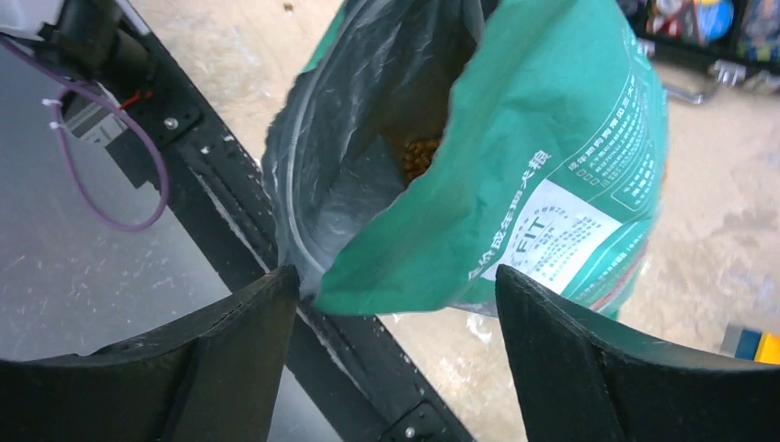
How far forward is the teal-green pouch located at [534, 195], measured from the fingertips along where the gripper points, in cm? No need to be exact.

approx. 4 centimeters

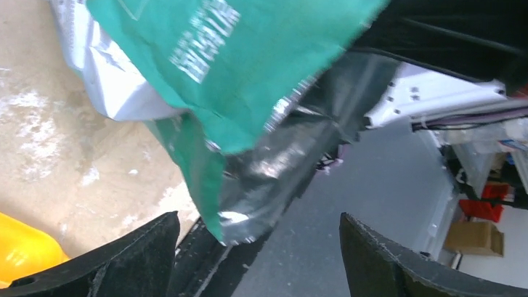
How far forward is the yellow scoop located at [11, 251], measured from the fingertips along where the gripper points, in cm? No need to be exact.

approx. 6 centimeters

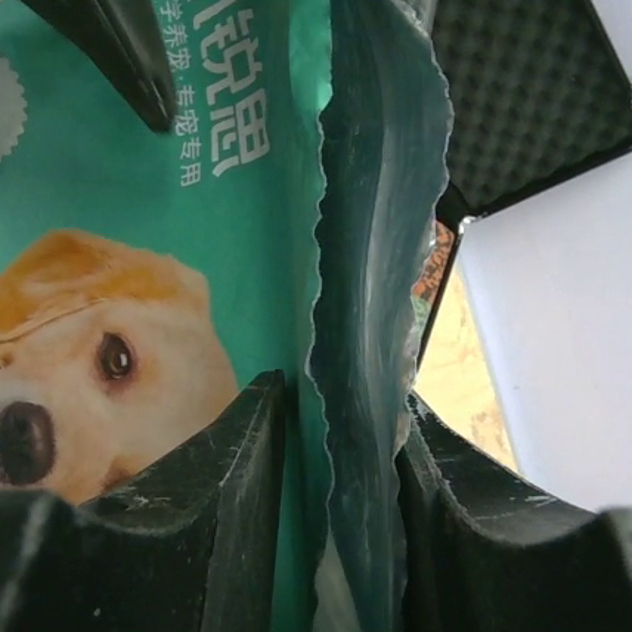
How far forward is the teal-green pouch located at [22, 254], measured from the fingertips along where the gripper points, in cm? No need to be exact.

approx. 5 centimeters

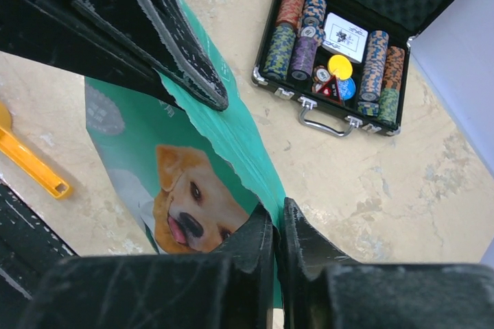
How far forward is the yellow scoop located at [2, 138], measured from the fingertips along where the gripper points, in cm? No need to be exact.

approx. 20 centimeters

